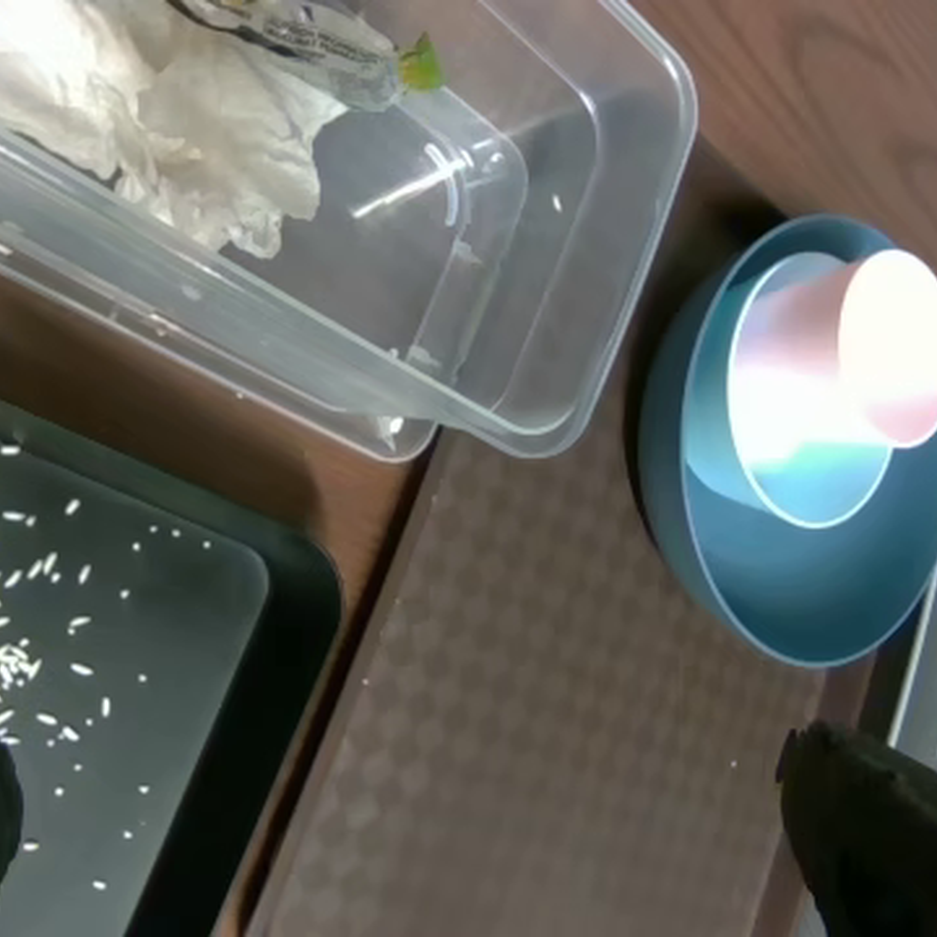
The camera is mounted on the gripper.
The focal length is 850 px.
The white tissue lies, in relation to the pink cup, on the left side of it in the image.
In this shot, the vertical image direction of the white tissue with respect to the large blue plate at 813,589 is up.
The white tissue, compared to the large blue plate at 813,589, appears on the left side in the image.
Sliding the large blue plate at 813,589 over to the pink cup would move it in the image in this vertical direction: up.
